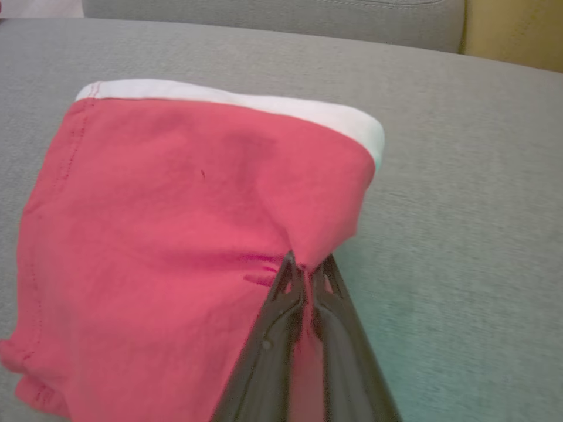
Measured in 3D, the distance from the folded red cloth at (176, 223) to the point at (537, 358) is 18.7 centimetres.
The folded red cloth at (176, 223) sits 12.8 centimetres from the camera.
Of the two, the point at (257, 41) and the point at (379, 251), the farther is the point at (257, 41).
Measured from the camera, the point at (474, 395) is 12.4 centimetres away.
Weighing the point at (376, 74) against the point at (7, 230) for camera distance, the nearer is the point at (7, 230).
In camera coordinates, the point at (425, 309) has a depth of 14.3 centimetres.
